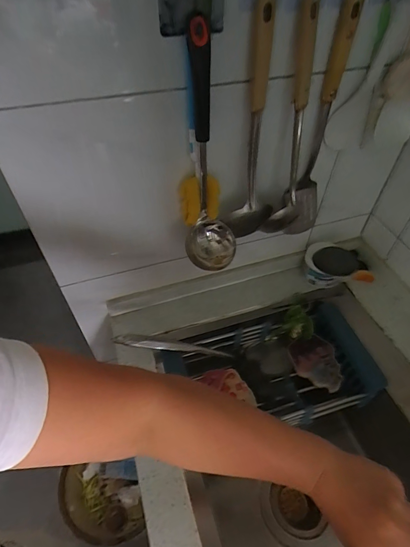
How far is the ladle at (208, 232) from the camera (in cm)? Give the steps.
Endpoints: (206, 19), (205, 269)
Real size ≈ 35.2 cm
Size in pixels = √((206 − 205)² + (269 − 19)²) = 250 px
Focal length ≈ 330 px
Depth = focal length × real size ÷ size in pixels = 330 × 35.2 ÷ 250 = 46.5 cm
